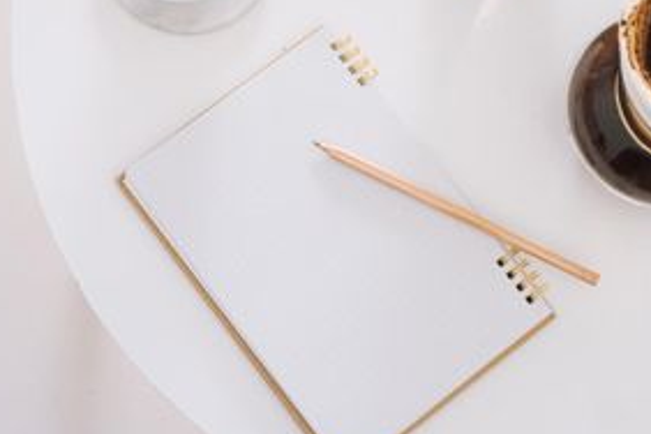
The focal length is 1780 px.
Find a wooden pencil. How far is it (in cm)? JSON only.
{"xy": [458, 213], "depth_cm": 96.9}
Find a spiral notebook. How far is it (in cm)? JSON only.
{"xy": [333, 252], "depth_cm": 98.1}
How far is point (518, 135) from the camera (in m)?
0.984
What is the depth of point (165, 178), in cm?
98.3
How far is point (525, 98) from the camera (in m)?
0.986
